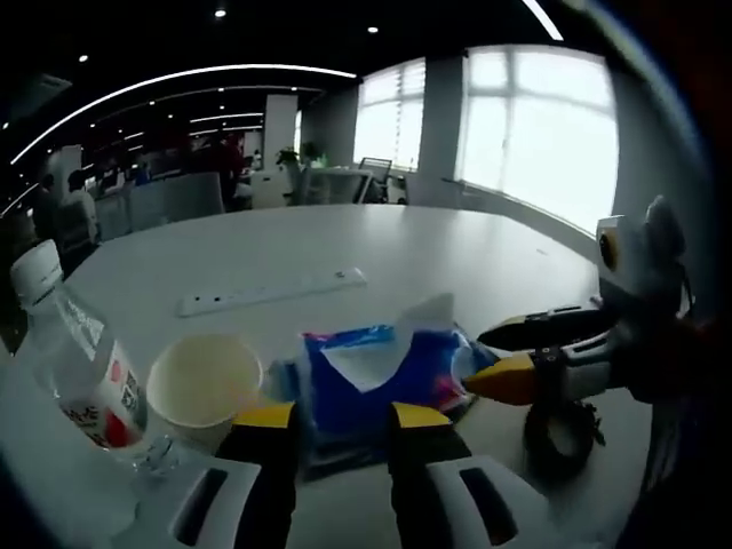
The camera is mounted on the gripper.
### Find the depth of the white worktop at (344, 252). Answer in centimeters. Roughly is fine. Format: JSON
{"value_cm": 45}

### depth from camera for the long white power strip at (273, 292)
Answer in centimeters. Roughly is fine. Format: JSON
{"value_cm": 33}

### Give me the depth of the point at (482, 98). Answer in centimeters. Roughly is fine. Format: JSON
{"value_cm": 172}

